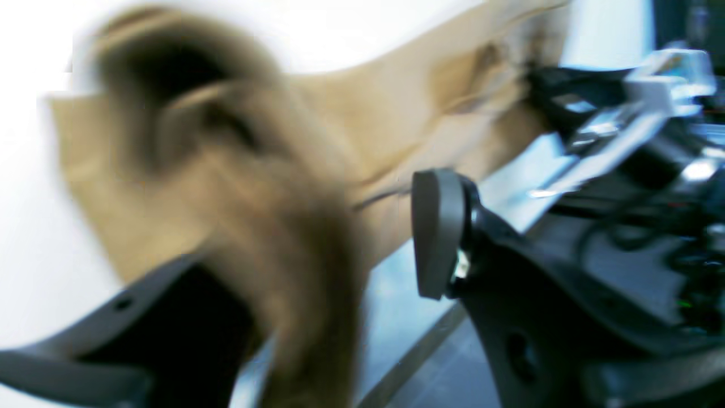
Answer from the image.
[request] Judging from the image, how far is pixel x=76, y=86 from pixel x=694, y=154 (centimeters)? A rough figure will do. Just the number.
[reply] 40
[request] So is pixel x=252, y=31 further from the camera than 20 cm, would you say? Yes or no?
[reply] No
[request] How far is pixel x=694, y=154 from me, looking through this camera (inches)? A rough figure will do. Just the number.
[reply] 10
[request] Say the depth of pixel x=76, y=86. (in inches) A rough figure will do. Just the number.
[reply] 4
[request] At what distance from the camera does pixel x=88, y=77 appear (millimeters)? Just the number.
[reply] 111
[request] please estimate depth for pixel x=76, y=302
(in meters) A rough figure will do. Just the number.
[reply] 0.13
